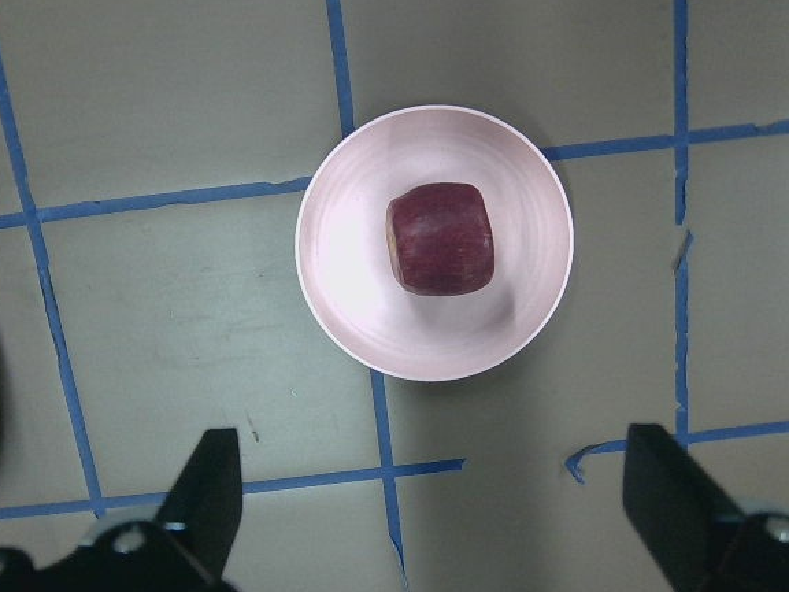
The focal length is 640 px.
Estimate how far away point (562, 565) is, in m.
0.534
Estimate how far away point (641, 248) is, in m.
0.476
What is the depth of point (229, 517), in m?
0.135
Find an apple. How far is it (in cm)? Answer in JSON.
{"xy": [439, 235], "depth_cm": 38.5}
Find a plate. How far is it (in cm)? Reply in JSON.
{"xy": [408, 336], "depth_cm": 47.6}
